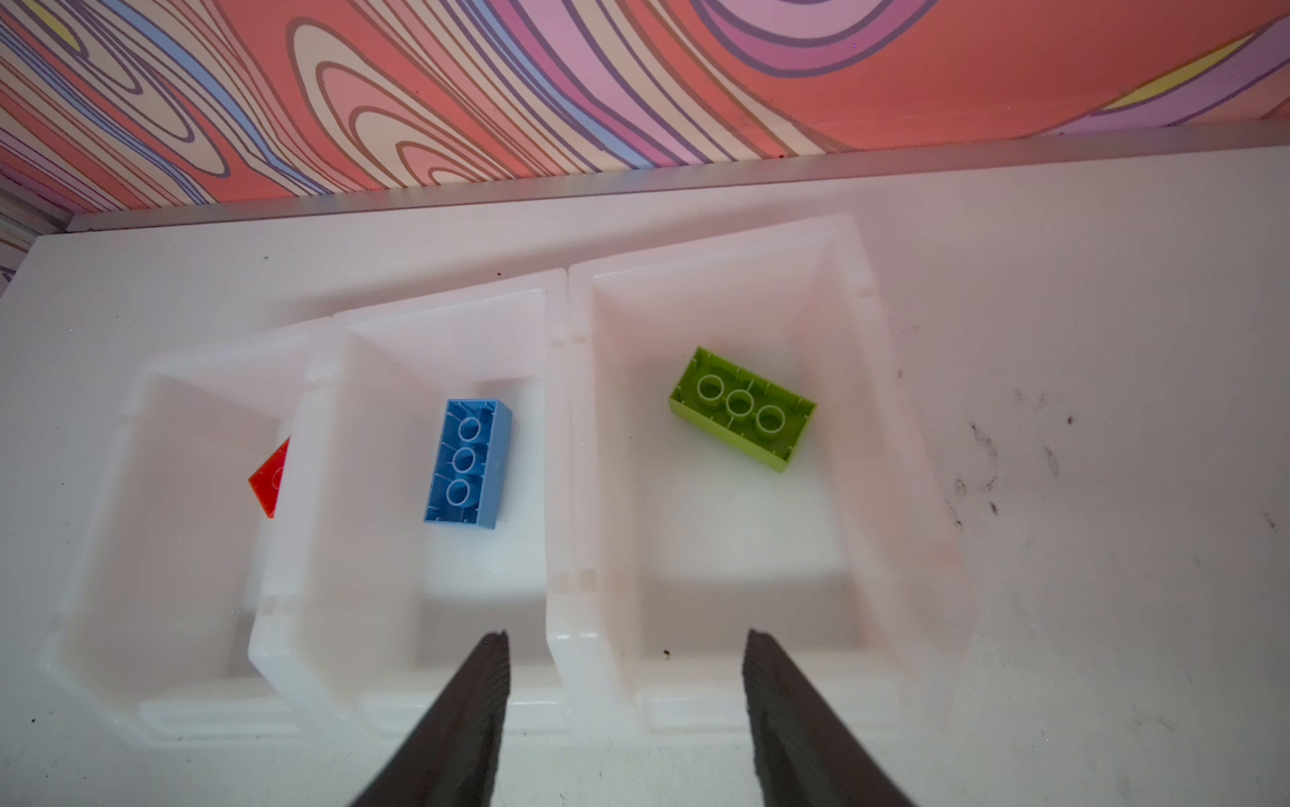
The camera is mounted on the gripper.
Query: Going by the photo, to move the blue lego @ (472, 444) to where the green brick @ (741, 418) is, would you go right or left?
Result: Right.
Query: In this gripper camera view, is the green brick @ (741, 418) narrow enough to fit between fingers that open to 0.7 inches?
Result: No.
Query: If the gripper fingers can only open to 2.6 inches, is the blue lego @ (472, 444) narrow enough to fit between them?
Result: Yes.
